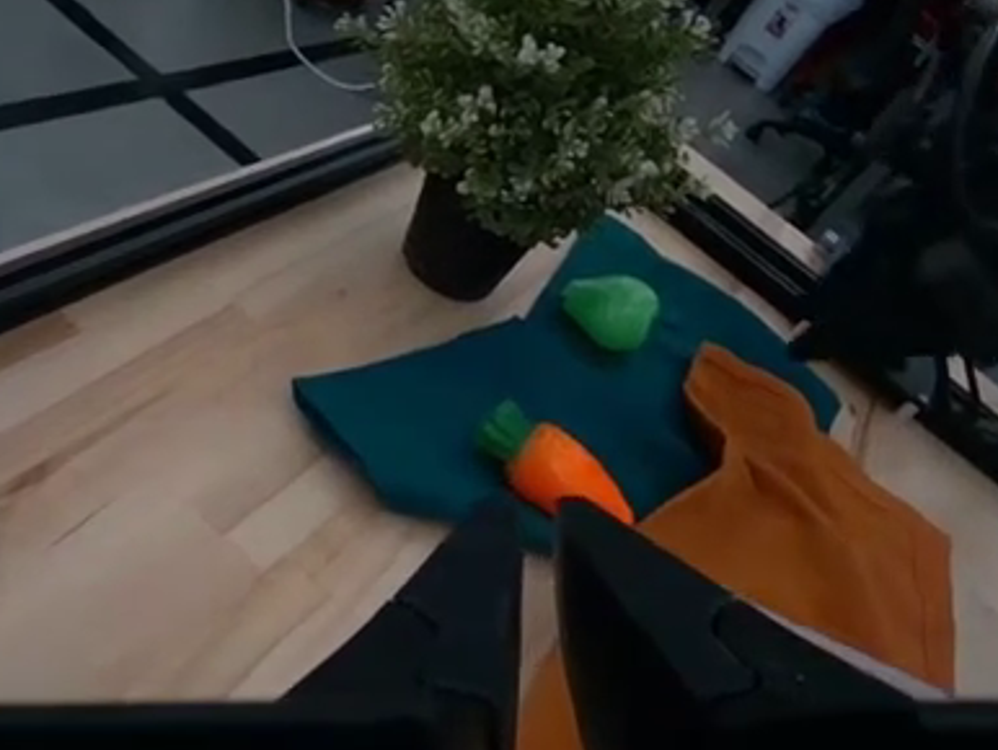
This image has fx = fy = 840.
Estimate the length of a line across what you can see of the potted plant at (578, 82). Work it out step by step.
Physical span ~ 16.3 cm
Opposite edges: (388, 133), (708, 48)
Span in pixels = sqrt((708 - 388)**2 + (133 - 48)**2) = 331 px
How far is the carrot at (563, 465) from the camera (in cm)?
41.4
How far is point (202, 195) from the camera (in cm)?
46.1
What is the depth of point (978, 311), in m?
0.414
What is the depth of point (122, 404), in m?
0.366
